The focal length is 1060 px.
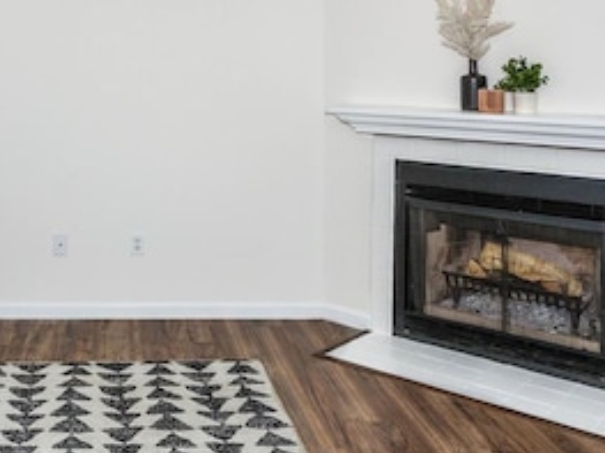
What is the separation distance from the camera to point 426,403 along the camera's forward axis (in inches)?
172

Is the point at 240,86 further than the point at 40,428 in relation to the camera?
Yes

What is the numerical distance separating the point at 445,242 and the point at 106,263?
6.08ft

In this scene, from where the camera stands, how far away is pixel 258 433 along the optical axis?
12.9 ft

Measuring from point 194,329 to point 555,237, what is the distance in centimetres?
192

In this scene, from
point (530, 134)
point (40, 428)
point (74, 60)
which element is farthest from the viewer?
point (74, 60)

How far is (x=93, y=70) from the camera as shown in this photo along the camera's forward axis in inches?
221

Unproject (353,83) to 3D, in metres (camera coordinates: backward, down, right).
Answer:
(-5.53, -0.73, 0.25)

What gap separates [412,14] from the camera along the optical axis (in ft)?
17.1

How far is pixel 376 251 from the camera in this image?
535 cm

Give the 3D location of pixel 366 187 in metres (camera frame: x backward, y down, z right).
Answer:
(-5.51, -0.20, 0.33)

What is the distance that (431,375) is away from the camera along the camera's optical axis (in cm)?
470

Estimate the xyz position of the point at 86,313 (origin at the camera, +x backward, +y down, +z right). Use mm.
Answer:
(-5720, 480, -1187)

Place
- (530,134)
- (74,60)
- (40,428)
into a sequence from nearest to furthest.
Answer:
(40,428)
(530,134)
(74,60)

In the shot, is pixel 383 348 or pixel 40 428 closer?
pixel 40 428

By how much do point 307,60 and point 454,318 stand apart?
1629 mm

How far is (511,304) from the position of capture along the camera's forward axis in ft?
16.0

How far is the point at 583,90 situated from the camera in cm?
460

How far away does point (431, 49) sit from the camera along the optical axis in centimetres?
515

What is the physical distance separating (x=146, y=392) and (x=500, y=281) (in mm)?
1705

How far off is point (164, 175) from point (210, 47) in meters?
0.73

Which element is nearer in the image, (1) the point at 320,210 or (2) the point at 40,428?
(2) the point at 40,428

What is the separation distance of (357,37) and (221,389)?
6.71 ft
